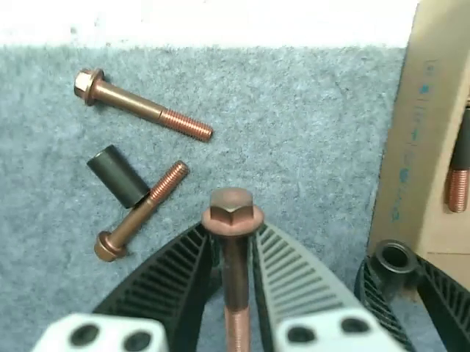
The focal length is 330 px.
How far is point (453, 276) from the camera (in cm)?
22.2
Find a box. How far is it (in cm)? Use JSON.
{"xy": [433, 124], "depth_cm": 15.5}
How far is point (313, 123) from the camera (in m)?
0.20
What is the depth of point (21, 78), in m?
0.18
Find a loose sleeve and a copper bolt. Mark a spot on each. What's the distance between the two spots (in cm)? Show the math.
Loose sleeve: at (118, 177), depth ~ 18.4 cm
Copper bolt: at (233, 254), depth ~ 11.3 cm
Gap in the image plane ~ 6.9 cm
Depth gap = 18.4 - 11.3 = 7.1 cm
Total distance = sqrt(gap in the image plane**2 + depth gap**2) = sqrt(6.9**2 + 7.1**2) = 9.9 cm
